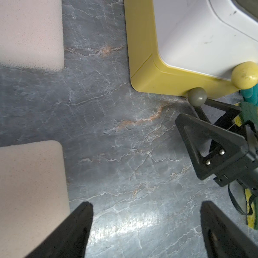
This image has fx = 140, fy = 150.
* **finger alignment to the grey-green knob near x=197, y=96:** right 3.0in, then up 1.3in
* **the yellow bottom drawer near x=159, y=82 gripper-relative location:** right 0.8in, then up 2.1in, then forward 5.0in
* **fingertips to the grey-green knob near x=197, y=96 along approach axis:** 5.5in
